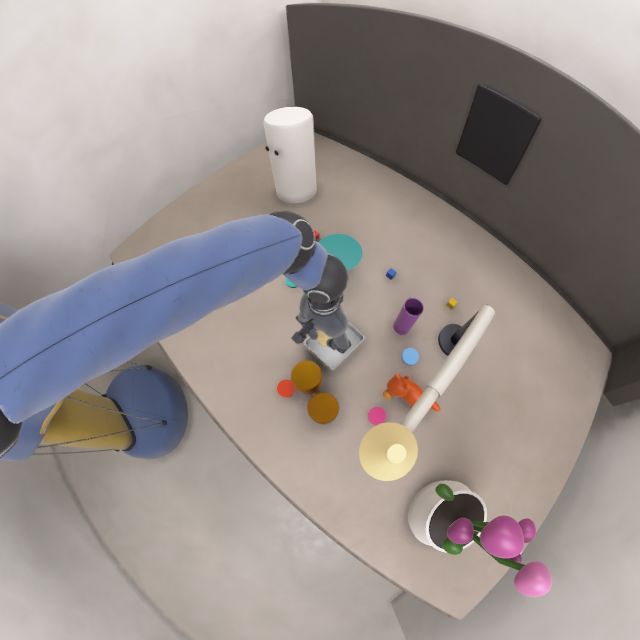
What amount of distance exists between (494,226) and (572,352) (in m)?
0.613

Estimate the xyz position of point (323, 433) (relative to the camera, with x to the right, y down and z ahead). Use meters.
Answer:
(0.010, 0.312, 0.736)

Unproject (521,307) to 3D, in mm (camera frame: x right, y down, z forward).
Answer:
(752, -47, 869)

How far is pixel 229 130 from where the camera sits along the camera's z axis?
46.32 inches

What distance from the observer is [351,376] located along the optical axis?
0.798 metres

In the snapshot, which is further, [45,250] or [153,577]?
[153,577]

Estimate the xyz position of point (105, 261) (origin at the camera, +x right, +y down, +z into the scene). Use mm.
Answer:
(-1087, -296, 1125)

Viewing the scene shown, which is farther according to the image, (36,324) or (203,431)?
(203,431)

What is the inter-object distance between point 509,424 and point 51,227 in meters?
1.890

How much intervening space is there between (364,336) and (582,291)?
957mm

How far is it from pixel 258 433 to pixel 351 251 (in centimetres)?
61.1

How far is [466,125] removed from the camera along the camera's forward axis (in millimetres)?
750

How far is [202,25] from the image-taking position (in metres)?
0.628

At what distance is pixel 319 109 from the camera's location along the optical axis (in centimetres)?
118.8

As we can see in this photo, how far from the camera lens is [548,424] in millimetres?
695

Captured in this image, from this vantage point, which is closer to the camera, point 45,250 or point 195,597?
point 45,250

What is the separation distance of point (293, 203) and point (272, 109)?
734 millimetres

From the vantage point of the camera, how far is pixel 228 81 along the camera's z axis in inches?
37.25

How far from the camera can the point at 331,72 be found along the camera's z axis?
94.5 cm

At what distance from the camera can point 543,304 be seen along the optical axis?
872mm

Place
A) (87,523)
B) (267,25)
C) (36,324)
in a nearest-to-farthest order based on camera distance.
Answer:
(36,324) < (267,25) < (87,523)

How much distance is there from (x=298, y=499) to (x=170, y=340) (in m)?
0.640

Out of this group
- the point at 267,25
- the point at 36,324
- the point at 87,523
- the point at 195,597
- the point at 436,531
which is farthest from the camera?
the point at 87,523
